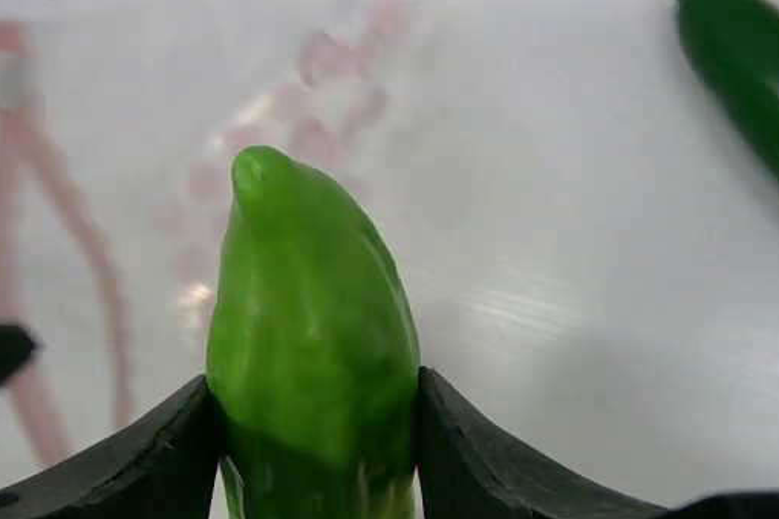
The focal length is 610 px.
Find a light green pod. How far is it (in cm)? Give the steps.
Location: (314, 443)
Edge pixels: (212, 390), (417, 398)
Apparent span = sqrt((417 - 212)^2 + (398 - 390)^2) = 205 px
Actual span ≈ 4.4 cm
Depth = focal length * actual span / apparent span = 610 * 4.4 / 205 = 13.1 cm
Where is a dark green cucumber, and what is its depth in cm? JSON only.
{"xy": [765, 74], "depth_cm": 22.8}
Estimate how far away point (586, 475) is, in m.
0.279
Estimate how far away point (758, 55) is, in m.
0.230
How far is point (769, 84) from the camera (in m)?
0.227
